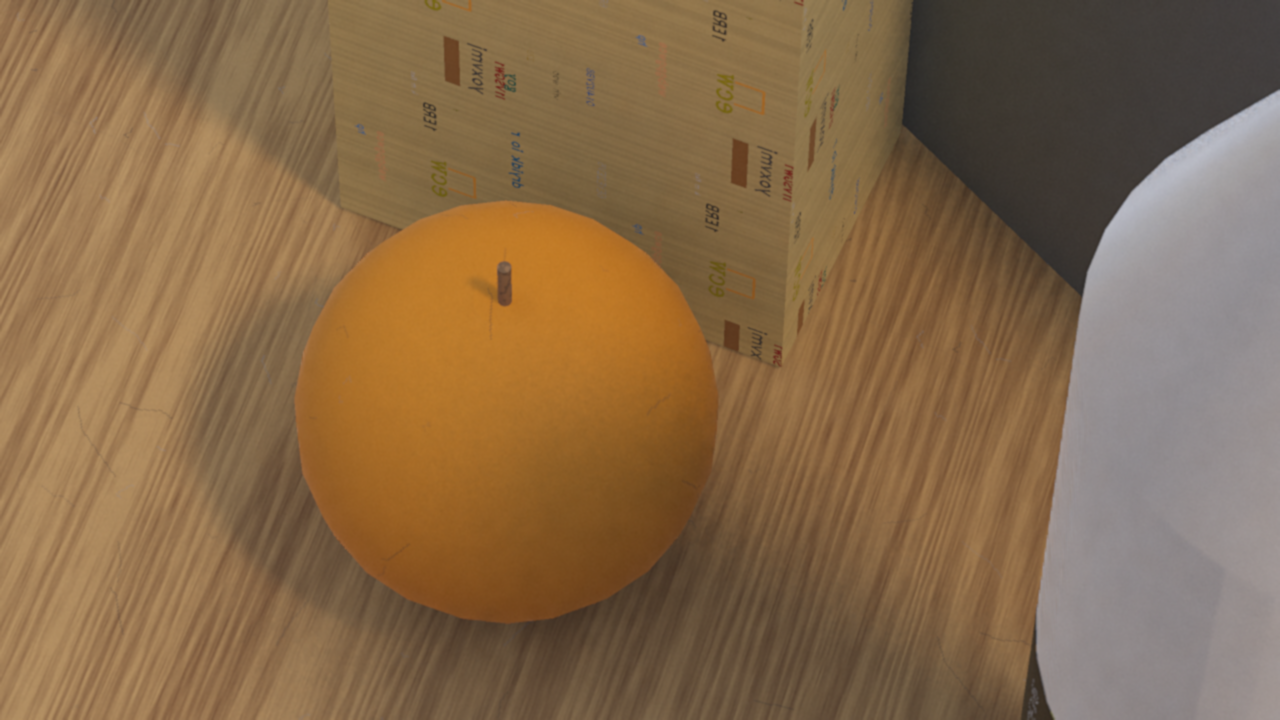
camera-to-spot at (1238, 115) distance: 0.694 m.
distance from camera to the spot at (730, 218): 0.938 m.
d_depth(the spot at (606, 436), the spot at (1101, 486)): 0.198 m.
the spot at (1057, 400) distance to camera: 0.967 m.
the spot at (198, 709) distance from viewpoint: 0.927 m.
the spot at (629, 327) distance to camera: 0.897 m.
